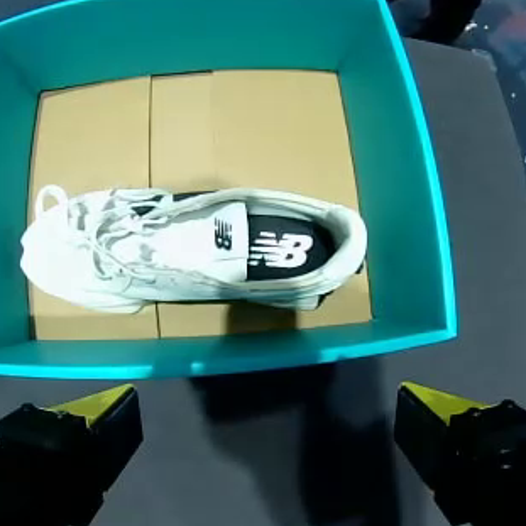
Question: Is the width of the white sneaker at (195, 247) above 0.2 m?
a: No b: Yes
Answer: a

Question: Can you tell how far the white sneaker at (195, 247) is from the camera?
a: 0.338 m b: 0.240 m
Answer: b

